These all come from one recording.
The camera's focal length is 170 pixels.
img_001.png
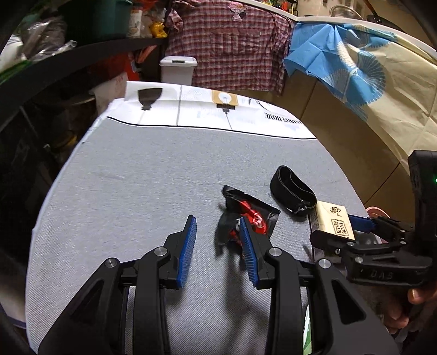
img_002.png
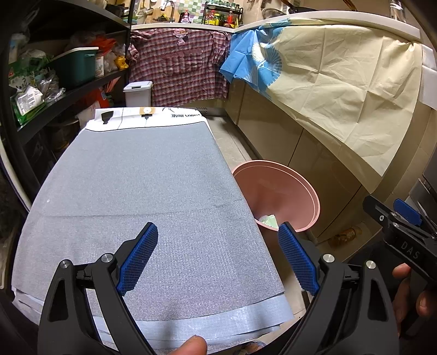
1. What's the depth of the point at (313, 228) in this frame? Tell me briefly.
503 millimeters or so.
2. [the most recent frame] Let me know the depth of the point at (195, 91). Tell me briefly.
About 1230 millimeters.
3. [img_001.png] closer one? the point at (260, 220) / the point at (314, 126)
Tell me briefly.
Looks like the point at (260, 220).
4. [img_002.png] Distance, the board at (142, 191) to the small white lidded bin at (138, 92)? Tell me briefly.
I get 955 millimeters.
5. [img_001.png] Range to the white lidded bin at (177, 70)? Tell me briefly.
The depth is 704 millimeters.
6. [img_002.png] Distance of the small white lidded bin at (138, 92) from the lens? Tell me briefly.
Around 927 millimeters.
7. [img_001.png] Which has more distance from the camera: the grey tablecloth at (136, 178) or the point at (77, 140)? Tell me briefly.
The farther one is the point at (77, 140).
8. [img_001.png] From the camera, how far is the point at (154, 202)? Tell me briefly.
Its depth is about 160 millimeters.
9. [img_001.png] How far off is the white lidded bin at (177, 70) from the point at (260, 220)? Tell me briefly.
Approximately 843 millimeters.
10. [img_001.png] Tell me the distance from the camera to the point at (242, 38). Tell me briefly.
It's about 765 millimeters away.
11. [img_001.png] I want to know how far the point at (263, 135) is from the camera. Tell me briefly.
296 millimeters from the camera.
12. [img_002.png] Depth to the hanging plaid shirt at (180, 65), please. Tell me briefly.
Depth: 1057 millimeters.
